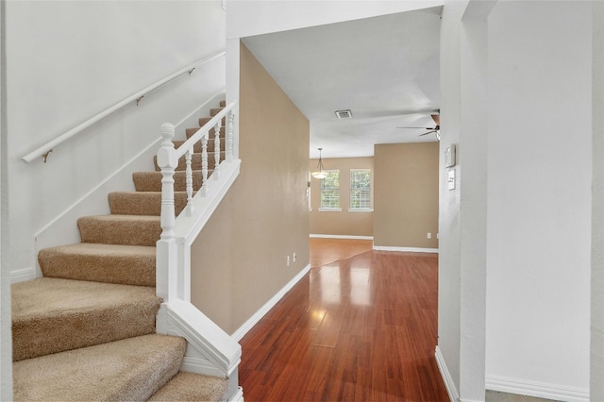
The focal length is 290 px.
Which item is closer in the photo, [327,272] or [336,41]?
[336,41]

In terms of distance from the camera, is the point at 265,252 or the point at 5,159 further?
the point at 265,252

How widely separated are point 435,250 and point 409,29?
559 centimetres

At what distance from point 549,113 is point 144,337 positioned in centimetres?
281

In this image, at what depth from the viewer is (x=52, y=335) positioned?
58.9 inches

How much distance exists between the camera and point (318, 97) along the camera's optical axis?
161 inches

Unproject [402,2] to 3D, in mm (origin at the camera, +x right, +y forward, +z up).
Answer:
(789, 2273, 1560)

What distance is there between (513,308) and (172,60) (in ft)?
13.3

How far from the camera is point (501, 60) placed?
6.16ft

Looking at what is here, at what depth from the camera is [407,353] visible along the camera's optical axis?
237cm

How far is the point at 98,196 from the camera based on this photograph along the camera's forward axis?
2.58m

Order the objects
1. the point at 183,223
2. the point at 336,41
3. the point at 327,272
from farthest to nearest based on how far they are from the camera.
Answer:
the point at 327,272, the point at 336,41, the point at 183,223

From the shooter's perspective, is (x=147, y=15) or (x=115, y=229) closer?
(x=115, y=229)

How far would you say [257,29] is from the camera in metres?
2.62

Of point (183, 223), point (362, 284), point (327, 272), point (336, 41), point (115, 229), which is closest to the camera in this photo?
point (183, 223)

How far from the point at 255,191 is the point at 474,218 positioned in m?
2.04

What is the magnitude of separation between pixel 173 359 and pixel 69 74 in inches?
90.5

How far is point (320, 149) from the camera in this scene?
8078mm

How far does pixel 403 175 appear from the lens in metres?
7.11

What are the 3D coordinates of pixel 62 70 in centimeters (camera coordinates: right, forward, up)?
(-185, 224, 101)

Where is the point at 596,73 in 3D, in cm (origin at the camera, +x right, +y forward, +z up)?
(60, 59, 26)

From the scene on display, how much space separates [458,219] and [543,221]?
65cm

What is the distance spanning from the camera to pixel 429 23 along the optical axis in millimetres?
2416
